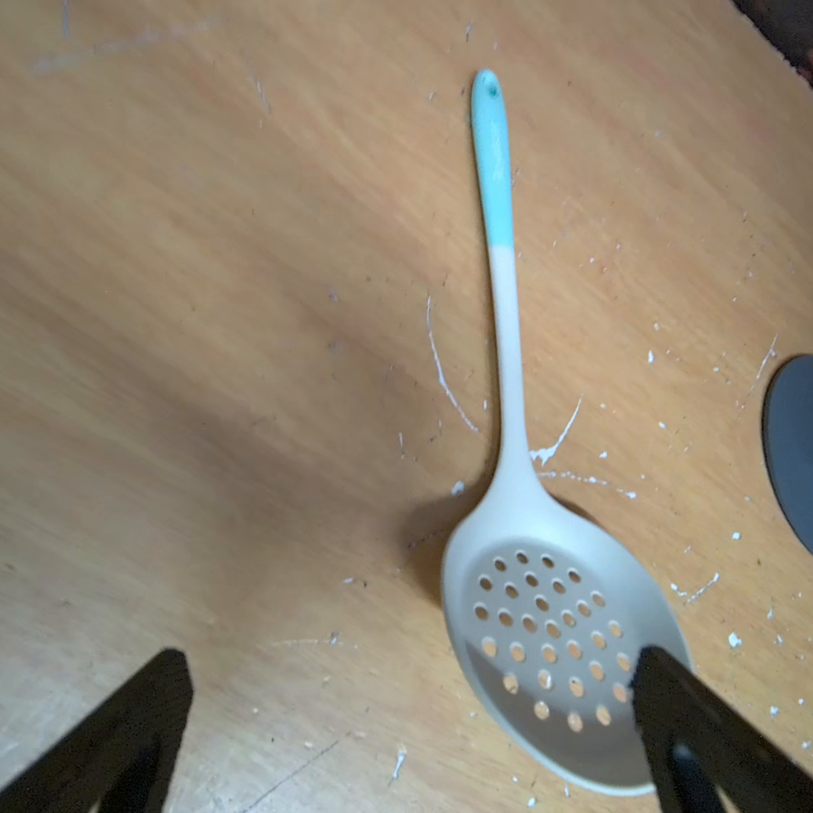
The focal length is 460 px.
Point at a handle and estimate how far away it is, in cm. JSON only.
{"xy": [487, 91], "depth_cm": 25.4}
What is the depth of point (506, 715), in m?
0.151
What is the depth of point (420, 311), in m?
0.220
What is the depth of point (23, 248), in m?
0.168
